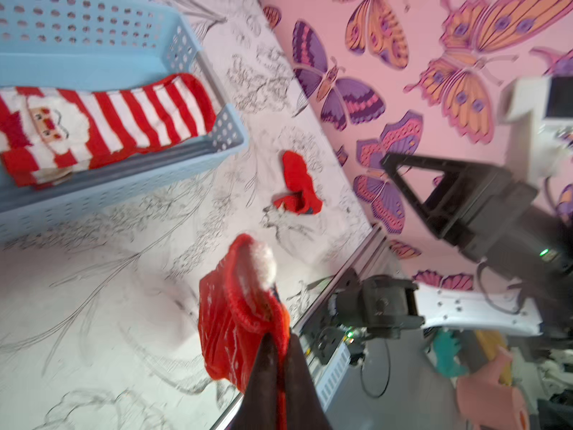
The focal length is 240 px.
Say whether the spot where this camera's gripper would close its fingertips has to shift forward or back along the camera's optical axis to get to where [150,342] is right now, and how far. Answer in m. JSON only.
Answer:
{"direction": "forward", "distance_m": 0.178}

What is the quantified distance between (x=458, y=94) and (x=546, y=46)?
0.409 ft

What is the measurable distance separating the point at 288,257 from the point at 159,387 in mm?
252

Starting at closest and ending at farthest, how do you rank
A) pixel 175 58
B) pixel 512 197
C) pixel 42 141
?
pixel 512 197 → pixel 42 141 → pixel 175 58

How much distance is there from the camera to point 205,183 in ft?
1.25

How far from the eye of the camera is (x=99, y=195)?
0.769ft

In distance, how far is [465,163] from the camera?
0.19 metres

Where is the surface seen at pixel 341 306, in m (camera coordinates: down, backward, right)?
(0.156, -0.445, 0.099)

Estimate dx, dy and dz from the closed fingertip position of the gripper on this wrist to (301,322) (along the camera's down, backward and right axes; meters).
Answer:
(0.125, -0.325, 0.026)

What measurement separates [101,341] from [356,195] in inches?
25.04

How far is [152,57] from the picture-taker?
0.37 m

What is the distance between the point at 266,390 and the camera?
6.6 centimetres

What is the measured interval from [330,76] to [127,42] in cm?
46.7

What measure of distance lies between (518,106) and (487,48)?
372mm

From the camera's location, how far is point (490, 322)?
0.38 metres

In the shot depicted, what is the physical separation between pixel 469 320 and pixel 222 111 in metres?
0.48

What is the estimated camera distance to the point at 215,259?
0.35 m

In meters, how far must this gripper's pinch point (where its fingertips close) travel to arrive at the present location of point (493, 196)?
0.19

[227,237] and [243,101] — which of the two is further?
[243,101]

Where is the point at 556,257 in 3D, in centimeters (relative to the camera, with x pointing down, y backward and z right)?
(3.1, -19.3, 20.9)

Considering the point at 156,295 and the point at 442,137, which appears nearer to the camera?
the point at 156,295

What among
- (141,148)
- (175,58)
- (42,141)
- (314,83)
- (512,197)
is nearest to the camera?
(512,197)

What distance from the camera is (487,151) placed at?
0.50 metres

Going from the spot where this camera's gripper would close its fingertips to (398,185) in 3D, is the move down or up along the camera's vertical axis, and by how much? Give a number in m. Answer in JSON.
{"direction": "up", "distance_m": 0.075}

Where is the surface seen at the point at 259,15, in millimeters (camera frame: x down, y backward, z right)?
(-500, -636, -72)

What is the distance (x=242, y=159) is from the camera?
0.45 meters

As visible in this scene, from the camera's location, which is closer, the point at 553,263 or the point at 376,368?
the point at 553,263
